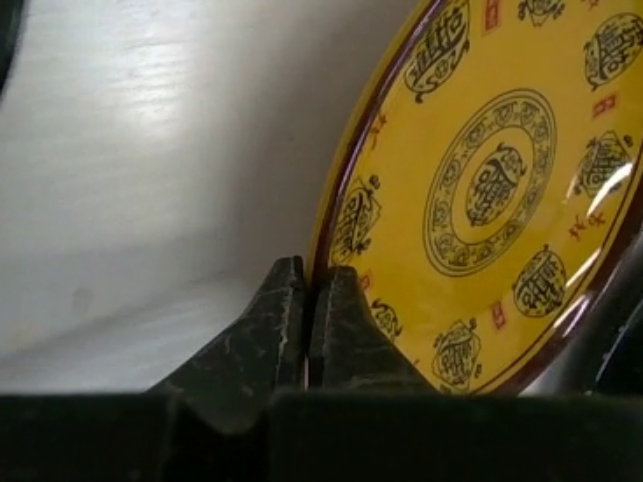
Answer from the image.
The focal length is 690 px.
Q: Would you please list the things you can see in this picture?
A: Patterned yellow plate, dark gripper fingers, pale surface
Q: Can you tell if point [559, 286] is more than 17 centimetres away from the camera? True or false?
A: true
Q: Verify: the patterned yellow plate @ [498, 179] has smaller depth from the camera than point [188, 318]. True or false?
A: false
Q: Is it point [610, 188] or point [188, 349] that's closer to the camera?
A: Between point [610, 188] and point [188, 349], the one closer to the camera is point [188, 349].
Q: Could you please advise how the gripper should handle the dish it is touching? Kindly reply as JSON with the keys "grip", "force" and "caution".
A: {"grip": "pinch the rim between the two fingers", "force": "gentle but firm", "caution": "the glossy surface may be slippery, so move slowly and avoid knocking it"}
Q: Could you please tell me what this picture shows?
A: A dark two-fingered gripper is at the rim of a glossy yellow plate decorated with black and red designs, with a pale, shiny surface beside it.
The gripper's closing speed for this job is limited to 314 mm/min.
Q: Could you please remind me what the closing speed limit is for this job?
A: 314 mm/min
